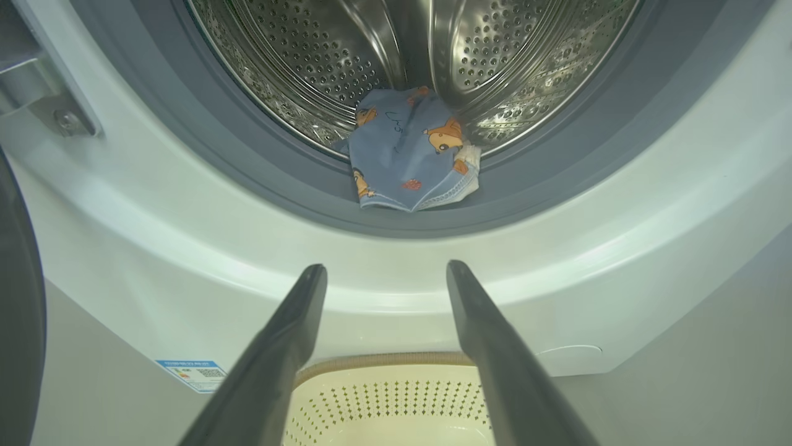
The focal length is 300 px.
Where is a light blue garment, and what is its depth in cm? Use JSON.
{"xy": [427, 183], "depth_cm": 21.0}
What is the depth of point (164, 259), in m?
0.196
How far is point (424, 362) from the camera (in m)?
0.299
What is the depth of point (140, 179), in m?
0.174
